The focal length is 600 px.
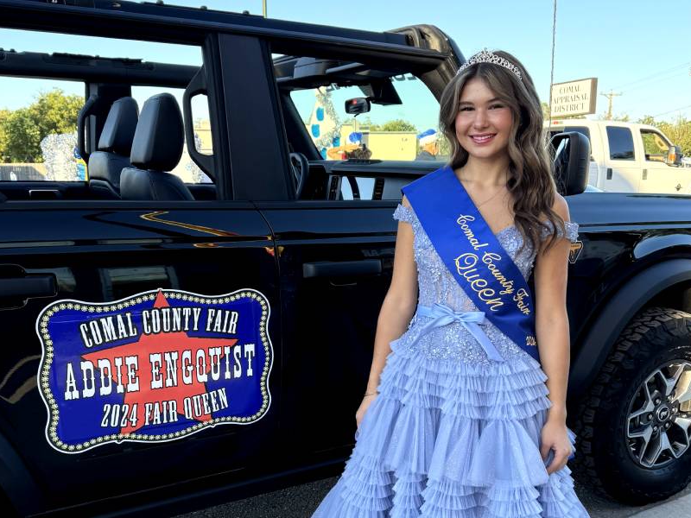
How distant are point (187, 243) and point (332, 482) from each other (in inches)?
64.4

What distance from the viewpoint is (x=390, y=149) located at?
2.42 meters

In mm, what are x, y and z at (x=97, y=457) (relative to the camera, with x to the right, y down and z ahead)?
(-627, 501, 1511)

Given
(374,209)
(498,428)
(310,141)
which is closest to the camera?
(498,428)

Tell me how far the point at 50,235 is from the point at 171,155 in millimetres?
660

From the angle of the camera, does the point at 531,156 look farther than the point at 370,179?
No

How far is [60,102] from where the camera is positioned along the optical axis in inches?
119

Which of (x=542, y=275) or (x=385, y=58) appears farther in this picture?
(x=385, y=58)

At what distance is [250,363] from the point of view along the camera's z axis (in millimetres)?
1673

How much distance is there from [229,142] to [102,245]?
52cm

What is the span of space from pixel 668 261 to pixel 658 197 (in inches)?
13.0

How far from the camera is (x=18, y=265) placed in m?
1.39

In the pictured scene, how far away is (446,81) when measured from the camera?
2.20 metres

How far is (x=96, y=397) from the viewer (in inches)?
58.1

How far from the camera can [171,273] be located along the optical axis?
156 centimetres

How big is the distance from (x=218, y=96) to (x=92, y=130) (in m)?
1.78

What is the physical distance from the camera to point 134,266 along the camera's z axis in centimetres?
152

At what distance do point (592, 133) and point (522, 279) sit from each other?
380 inches

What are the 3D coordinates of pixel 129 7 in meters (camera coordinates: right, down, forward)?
(-0.61, -0.72, 1.71)

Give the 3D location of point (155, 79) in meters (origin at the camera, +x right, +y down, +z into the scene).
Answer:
(-0.92, -0.87, 2.91)

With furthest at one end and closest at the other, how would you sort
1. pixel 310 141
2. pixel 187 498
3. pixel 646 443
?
pixel 310 141 → pixel 646 443 → pixel 187 498

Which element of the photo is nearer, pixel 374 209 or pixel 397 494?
pixel 397 494

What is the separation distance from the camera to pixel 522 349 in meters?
1.45
